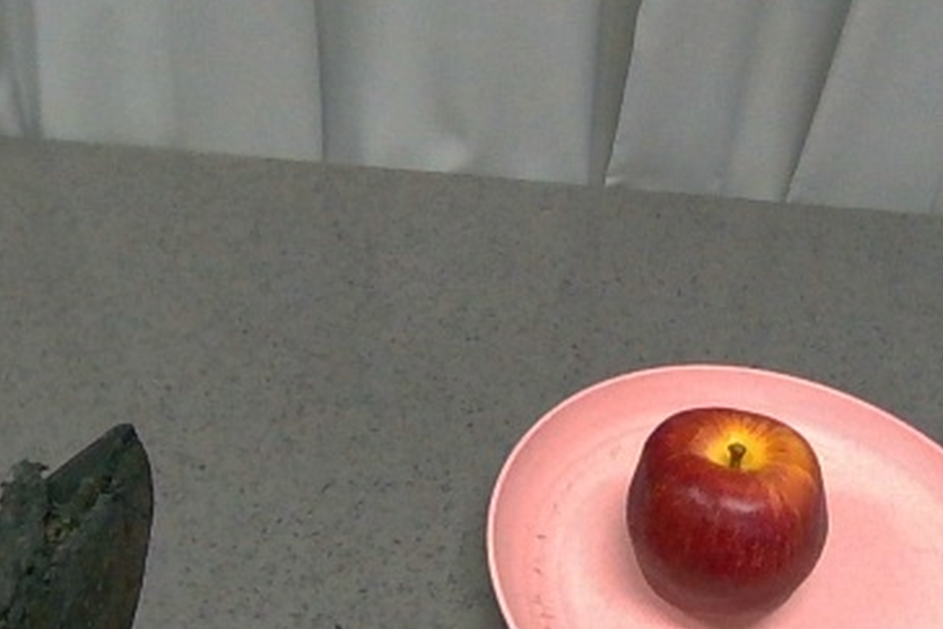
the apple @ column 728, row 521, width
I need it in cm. 7.5 centimeters
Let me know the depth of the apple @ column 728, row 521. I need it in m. 0.376 meters
